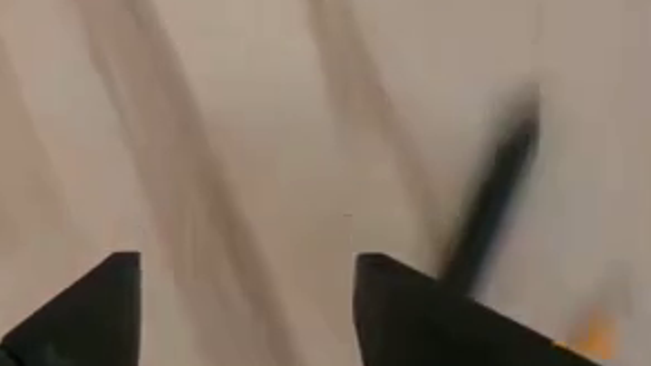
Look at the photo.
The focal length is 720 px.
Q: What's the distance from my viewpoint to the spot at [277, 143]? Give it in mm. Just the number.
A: 196
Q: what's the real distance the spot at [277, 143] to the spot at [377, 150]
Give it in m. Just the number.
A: 0.03
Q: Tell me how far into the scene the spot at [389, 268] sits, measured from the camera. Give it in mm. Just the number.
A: 102
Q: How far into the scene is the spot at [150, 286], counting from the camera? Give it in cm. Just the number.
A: 20
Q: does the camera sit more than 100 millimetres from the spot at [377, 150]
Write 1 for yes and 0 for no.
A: 1
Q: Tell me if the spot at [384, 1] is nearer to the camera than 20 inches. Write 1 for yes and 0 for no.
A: 1
